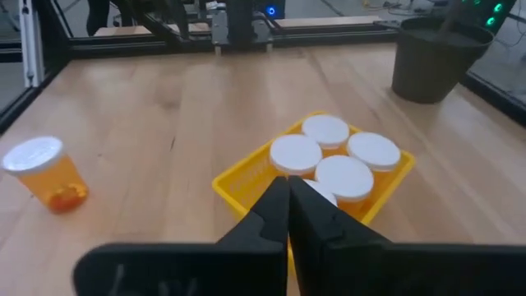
[request] From the camera's view, is the claim 'the white cap seen at (370, 146) is not left of the pill bottle seen at (37, 161)' mistaken?
[reply] no
[request] To get the pill bottle seen at (37, 161) more centred, should the arm rotate the camera a bit left?
[reply] yes
